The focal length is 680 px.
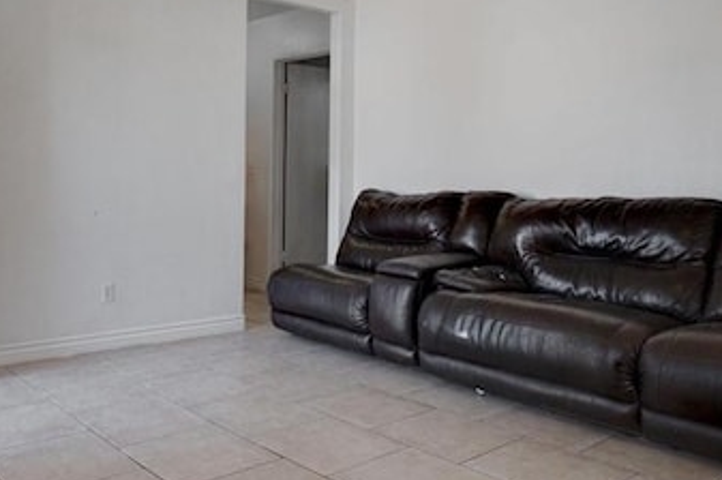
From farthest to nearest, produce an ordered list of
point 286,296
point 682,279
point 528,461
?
point 286,296
point 682,279
point 528,461

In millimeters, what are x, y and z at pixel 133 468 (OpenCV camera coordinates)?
(-809, 797, 2405)

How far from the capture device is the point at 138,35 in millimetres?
3817

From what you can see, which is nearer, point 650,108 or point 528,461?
point 528,461

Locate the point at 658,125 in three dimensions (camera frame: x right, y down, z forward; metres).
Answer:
(1.52, -0.62, 3.73)

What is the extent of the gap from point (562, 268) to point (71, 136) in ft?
8.92

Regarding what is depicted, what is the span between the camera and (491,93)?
438 centimetres

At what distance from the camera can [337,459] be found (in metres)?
2.61

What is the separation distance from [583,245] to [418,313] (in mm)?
895

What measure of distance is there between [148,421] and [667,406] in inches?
78.5

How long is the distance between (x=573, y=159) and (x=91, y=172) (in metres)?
2.77

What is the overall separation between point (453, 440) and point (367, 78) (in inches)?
117

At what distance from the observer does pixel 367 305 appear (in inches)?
148

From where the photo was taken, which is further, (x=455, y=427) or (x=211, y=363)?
(x=211, y=363)

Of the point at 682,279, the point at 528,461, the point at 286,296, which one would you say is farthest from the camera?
the point at 286,296

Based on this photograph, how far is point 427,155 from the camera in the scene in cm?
473

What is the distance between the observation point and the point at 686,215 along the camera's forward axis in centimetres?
336

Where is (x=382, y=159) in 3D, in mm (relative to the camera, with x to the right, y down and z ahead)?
(140, -604, 5020)

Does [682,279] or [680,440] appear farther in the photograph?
[682,279]

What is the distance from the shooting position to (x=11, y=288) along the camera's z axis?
3.45m

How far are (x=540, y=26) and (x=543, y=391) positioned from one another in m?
2.18

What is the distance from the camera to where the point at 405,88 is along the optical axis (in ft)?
15.8

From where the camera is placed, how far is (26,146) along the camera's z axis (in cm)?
342
